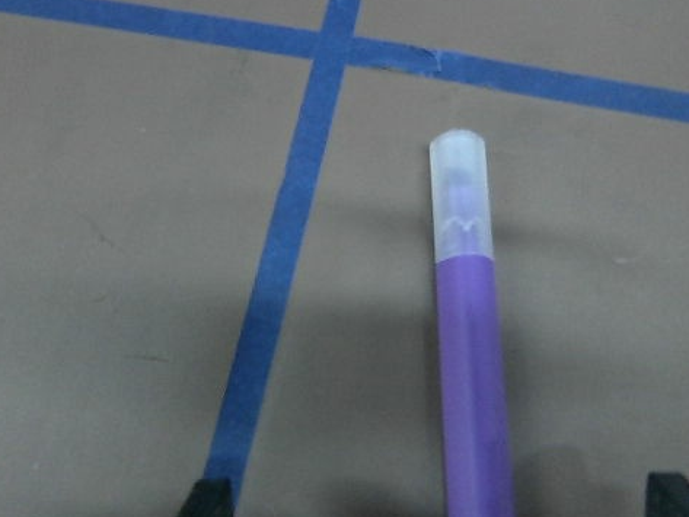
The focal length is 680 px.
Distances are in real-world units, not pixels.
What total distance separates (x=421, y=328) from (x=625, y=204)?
6.8cm

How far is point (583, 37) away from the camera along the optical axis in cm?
20.3

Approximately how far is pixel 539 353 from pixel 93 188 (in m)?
0.132

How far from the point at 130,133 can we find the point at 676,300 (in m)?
0.161

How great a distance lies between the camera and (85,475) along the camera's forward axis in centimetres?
17.4

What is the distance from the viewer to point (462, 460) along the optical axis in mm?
162

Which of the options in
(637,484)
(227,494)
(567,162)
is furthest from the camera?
(567,162)

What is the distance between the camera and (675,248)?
18.2cm

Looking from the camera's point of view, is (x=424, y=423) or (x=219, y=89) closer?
(x=424, y=423)

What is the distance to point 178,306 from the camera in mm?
185

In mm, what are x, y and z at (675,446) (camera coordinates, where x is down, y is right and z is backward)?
(48, 84, -167)

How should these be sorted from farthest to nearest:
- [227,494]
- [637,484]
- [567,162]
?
[567,162] > [637,484] > [227,494]

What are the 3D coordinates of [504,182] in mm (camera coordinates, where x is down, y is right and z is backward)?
(-22, 46, -190)

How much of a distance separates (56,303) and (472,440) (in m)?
0.116

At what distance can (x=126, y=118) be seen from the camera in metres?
0.203

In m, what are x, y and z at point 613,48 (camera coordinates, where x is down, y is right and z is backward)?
(-0.064, 0.082, -0.201)

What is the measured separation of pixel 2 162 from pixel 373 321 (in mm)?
117

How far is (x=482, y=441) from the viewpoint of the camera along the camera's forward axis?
161 mm

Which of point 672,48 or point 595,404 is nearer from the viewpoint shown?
point 595,404

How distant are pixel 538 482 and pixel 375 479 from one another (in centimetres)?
4.1

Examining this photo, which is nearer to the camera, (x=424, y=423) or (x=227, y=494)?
(x=227, y=494)

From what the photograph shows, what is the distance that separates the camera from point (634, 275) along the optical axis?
0.180 meters

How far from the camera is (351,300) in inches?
7.20
